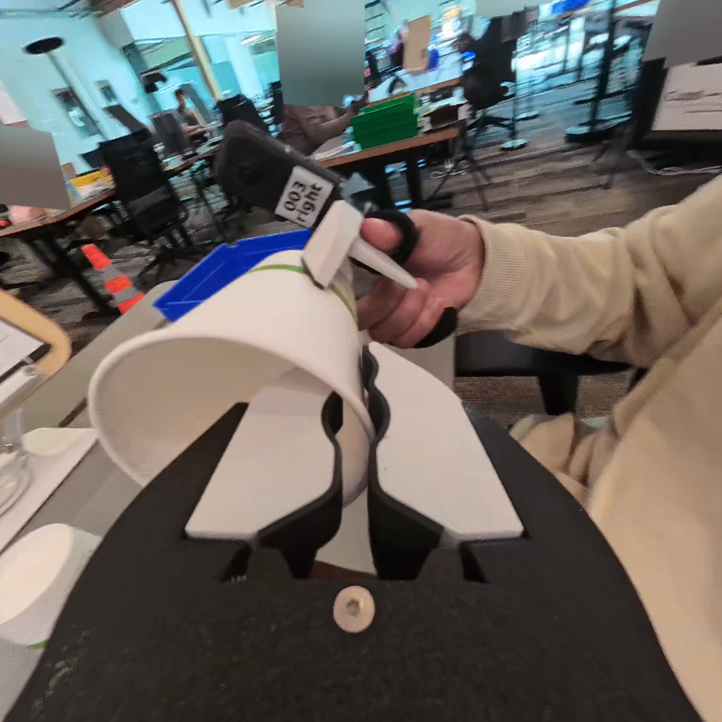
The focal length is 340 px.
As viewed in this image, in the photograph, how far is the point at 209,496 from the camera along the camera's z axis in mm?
68

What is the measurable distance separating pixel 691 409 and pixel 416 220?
0.267 meters

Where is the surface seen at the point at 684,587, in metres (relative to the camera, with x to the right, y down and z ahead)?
(0.217, 0.153, 0.224)

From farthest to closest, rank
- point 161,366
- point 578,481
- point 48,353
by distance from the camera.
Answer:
point 48,353 → point 578,481 → point 161,366

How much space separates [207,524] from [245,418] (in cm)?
3.0

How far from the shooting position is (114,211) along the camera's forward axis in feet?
9.159

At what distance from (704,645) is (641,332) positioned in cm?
25.8

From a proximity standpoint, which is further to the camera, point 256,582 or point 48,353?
point 48,353

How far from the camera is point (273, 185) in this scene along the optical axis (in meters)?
0.248

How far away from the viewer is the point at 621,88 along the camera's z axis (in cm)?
352.0

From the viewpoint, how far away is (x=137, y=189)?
8.572 feet

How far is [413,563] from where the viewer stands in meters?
0.071

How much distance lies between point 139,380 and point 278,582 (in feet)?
0.282

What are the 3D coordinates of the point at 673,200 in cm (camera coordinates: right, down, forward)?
(176.2, -89.9, 196.6)

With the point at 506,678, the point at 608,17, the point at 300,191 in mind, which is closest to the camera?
the point at 506,678

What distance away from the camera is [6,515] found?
1.330 feet

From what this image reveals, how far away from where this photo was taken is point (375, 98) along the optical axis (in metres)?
2.479

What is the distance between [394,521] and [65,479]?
54.8 centimetres

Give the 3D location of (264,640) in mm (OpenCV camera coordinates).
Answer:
(-13, 38, 44)

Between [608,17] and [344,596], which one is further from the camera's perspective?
[608,17]

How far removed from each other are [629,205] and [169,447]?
269.7 centimetres

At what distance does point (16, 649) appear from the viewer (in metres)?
0.288

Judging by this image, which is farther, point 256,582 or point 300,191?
point 300,191
